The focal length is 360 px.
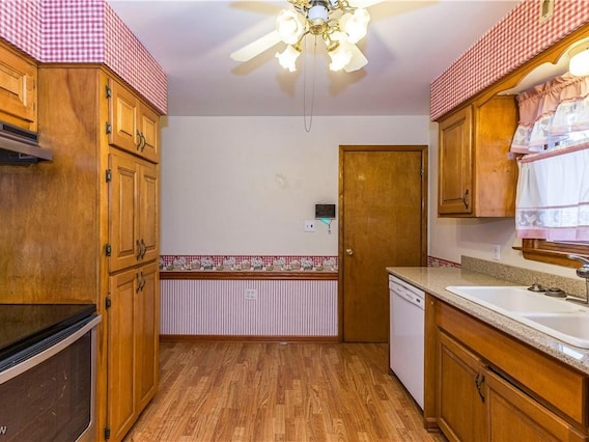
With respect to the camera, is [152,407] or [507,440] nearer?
[507,440]

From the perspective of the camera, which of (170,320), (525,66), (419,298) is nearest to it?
(525,66)

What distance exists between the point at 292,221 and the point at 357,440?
207 centimetres

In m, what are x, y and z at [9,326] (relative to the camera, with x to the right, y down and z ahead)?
(-1.07, 0.40, 1.31)

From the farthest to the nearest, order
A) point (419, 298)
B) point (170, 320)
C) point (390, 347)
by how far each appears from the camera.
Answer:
point (170, 320) > point (390, 347) > point (419, 298)

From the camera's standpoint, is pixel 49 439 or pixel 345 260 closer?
pixel 49 439

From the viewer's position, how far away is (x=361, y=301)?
146 inches

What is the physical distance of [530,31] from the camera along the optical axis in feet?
5.48

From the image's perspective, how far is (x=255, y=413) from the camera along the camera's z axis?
7.60ft

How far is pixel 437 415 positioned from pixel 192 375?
5.96 ft

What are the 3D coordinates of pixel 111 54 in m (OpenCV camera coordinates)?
(-0.88, -0.80, 1.68)

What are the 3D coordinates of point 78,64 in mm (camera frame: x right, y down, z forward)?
(-1007, -726, 1626)

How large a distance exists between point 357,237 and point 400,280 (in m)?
1.18

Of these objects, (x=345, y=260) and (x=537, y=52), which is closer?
(x=537, y=52)

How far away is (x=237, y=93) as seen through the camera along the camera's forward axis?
117 inches

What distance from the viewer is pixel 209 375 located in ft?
9.40

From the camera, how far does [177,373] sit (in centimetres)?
289

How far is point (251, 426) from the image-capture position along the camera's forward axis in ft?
7.12

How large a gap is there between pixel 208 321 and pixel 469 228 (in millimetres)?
2578

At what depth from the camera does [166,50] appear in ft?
7.13

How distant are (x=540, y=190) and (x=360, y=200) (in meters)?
1.80

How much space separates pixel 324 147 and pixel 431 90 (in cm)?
120

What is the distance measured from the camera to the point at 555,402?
1172mm
